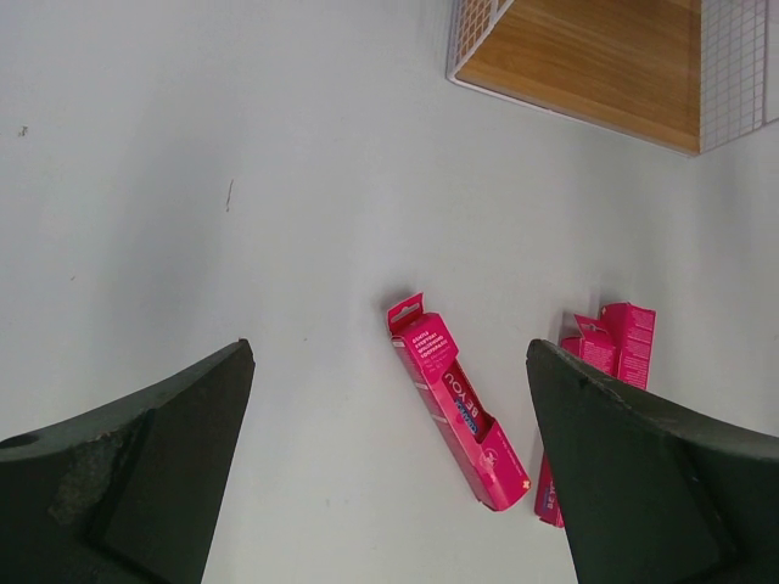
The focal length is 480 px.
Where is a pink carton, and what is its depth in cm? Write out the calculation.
Location: (477, 441)
Edge pixels: (401, 303), (512, 505)
Apparent size = √((512 − 401)² + (505 − 303)²) = 230 px
Actual size ≈ 18.0 cm
Depth = focal length × actual size ÷ apparent size = 480 × 18.0 ÷ 230 = 37.6 cm
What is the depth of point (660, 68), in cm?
50.5
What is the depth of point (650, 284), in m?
0.484
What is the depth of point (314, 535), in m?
0.355
